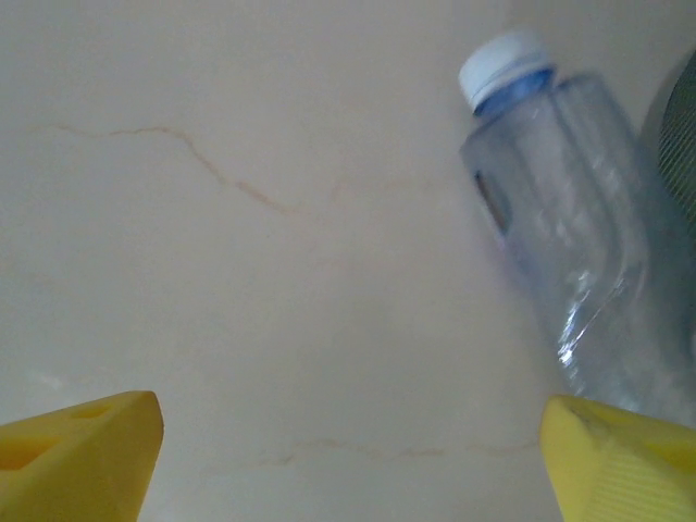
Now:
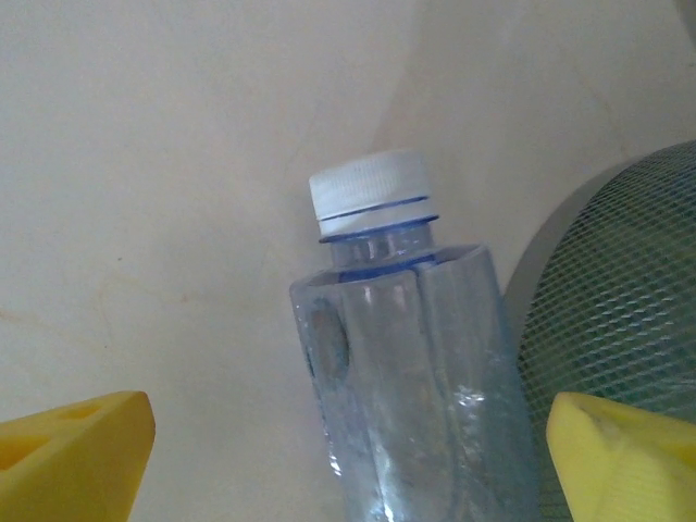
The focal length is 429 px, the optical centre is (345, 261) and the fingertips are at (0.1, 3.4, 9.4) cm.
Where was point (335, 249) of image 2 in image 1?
[486, 115]
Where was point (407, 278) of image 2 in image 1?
[541, 100]
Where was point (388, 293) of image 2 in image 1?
[530, 115]
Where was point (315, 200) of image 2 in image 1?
[465, 86]
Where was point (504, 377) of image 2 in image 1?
[638, 161]
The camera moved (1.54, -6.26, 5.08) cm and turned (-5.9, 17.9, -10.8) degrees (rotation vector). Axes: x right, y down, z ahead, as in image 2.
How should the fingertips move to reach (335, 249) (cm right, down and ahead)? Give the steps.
Match in image 1: (486, 115)
Lens distortion: small
With the camera's turn undone = (486, 115) rotated by (5.9, -17.9, 10.8) degrees = (378, 91)
Parallax in y = 91 - 249 = -158 px
Pixels from centre = 91 - 261 = -170 px
Depth = (focal length × move down - pixels from centre × move ahead) / parallax = (429 × (-6.26) - (-170) × 5.08) / (-158) = (-2685.54 - (-863.6)) / (-158) = -1821.94 / (-158) = 11.5 cm
Right of the camera = (x - centre x) × depth / focal length = (335 - 345) × 11.5 / 429 = -0.3 cm
Down from the camera = (y - centre y) × depth / focal length = (249 - 261) × 11.5 / 429 = -0.3 cm
Offset = (right, down, depth) - fingertips = (-0.3, -0.3, 11.5) - (0.1, 3.4, 9.4) = (-0.4, -3.7, 2.1) cm
Would the fingertips close on that exact spot? no
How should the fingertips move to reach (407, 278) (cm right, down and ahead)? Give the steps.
Match in image 1: (541, 100)
Lens distortion: small
With the camera's turn undone = (541, 100) rotated by (5.9, -17.9, 10.8) degrees = (428, 92)
Parallax in y = 92 - 278 = -186 px
Pixels from centre = 92 - 261 = -169 px
Depth = (focal length × move down - pixels from centre × move ahead) / parallax = (429 × (-6.26) - (-169) × 5.08) / (-186) = (-2685.54 - (-858.52)) / (-186) = -1827.02 / (-186) = 9.8 cm
Right of the camera = (x - centre x) × depth / focal length = (407 - 345) × 9.8 / 429 = 1.4 cm
Down from the camera = (y - centre y) × depth / focal length = (278 - 261) × 9.8 / 429 = 0.4 cm
Offset = (right, down, depth) - fingertips = (1.4, 0.4, 9.8) - (0.1, 3.4, 9.4) = (1.3, -3.0, 0.4) cm
Would the fingertips close on that exact spot? no
